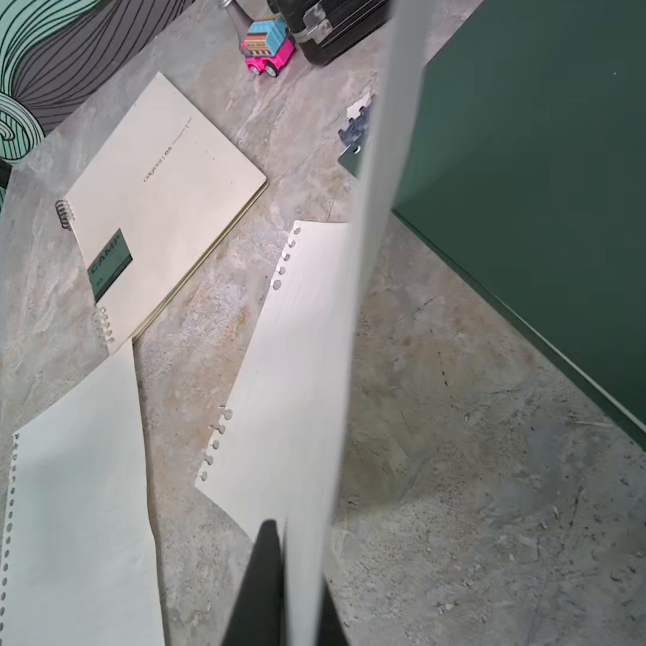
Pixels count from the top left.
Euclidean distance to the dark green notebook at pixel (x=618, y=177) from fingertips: 20.7 cm
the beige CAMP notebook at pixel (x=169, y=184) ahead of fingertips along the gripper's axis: 32.8 cm
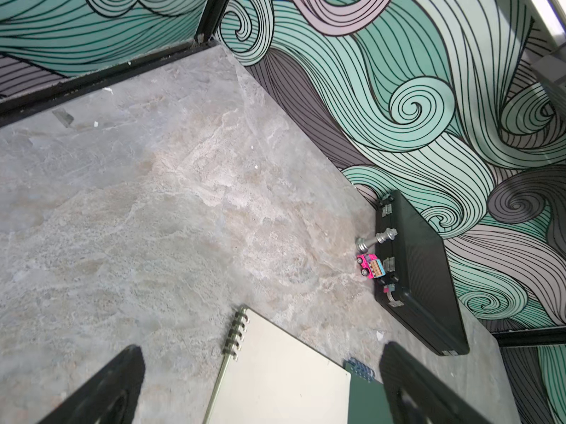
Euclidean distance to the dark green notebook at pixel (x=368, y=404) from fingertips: 35.1 cm
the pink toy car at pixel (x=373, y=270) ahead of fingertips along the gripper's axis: 29.5 cm
